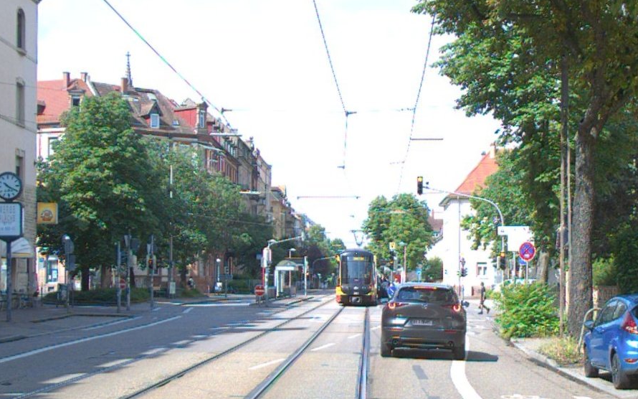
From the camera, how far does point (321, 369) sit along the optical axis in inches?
794

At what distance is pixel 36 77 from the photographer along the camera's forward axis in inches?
2416

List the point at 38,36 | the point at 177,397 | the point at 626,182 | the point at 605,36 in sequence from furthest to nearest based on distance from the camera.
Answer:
the point at 38,36, the point at 626,182, the point at 605,36, the point at 177,397

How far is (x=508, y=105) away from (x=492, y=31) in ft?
27.0

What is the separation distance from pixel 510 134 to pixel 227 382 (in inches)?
735

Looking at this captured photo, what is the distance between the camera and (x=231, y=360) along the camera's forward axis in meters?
22.8

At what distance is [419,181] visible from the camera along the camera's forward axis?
56.4 meters

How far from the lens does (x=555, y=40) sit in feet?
87.3

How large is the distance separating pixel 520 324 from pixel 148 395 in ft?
68.1

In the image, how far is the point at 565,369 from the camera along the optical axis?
22.5 meters

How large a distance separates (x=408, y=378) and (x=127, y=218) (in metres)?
61.7

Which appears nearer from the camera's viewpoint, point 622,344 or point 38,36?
point 622,344

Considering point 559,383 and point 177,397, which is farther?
point 559,383

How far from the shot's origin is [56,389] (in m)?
16.7

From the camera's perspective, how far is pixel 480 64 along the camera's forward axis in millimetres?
33686

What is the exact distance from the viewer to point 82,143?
263 ft

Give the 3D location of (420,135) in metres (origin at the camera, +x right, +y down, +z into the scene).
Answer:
(5.30, -3.12, 60.30)

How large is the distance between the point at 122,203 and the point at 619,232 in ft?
154

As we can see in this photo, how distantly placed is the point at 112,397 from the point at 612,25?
13470mm

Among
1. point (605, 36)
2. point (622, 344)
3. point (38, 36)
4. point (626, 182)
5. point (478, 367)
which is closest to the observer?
point (622, 344)

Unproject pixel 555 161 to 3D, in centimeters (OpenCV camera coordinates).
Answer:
(694, -107, 3383)

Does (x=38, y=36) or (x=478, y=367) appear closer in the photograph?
(x=478, y=367)

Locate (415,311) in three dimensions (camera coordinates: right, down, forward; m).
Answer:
(1.96, 2.17, 23.38)
